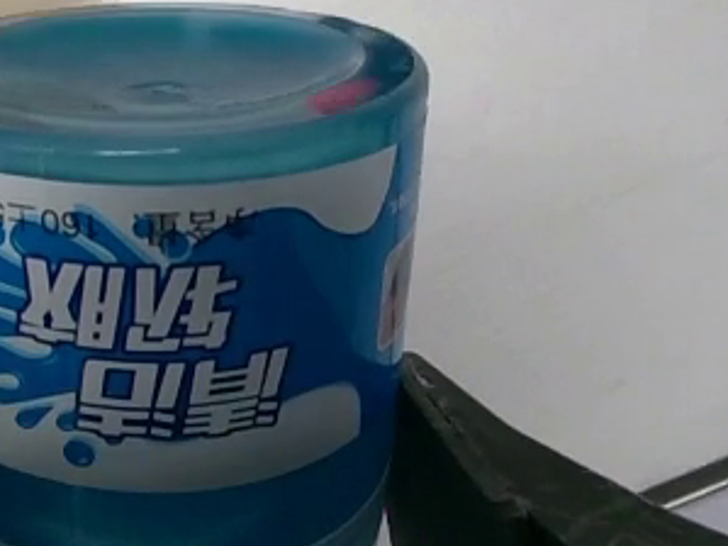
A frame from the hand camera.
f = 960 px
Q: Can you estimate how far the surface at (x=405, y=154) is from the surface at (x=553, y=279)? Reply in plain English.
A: approx 19 cm
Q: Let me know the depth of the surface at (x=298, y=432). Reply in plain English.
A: The surface at (x=298, y=432) sits about 11 cm away.
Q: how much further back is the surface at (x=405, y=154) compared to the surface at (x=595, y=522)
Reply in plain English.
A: It's 3 cm deeper.
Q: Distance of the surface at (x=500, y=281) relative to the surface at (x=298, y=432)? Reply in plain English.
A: Roughly 20 cm in a straight line.
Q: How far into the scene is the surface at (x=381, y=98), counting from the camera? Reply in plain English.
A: 11 cm from the camera.
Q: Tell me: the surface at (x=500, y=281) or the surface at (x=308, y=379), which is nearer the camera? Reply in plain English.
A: The closer one is the surface at (x=308, y=379).
